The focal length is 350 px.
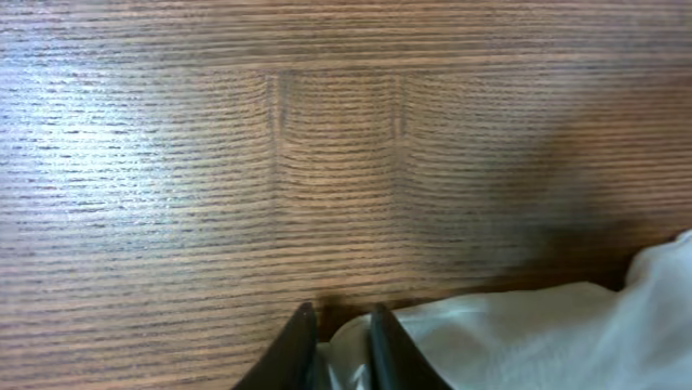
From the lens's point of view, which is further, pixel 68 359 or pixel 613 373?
pixel 613 373

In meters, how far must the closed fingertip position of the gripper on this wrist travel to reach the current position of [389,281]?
0.021

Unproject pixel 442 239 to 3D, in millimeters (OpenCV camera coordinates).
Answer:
(30, 14, 111)

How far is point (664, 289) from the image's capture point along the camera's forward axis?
12.0cm

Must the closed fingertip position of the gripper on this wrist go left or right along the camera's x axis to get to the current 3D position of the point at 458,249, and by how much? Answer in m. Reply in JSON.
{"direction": "right", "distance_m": 0.037}

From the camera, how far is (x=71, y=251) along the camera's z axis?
0.097m

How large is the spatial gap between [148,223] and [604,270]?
148 mm

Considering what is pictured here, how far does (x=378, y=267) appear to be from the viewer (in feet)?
0.357

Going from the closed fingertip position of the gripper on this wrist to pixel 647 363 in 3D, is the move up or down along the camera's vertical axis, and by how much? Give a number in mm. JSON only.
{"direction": "down", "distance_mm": 24}

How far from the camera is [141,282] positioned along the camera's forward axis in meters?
0.100

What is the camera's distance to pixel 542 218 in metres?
0.116

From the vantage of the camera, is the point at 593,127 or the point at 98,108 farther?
the point at 593,127

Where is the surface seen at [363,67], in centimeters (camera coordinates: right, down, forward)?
(0.5, -3.9, 10.7)

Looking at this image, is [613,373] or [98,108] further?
[613,373]

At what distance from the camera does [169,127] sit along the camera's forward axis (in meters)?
0.100

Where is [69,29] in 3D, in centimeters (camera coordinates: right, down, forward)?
(-7.6, -4.6, 9.6)

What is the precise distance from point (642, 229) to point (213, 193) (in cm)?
14.4

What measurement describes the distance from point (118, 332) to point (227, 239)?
0.040m

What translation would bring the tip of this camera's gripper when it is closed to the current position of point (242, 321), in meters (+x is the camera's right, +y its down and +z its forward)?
(-0.030, 0.003, 0.009)

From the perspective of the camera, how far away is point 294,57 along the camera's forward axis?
10.4cm

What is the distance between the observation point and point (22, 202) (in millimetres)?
95

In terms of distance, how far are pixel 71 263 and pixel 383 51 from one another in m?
0.109

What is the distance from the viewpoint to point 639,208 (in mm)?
120

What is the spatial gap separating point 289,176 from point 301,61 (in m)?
0.034

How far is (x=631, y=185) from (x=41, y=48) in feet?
0.614
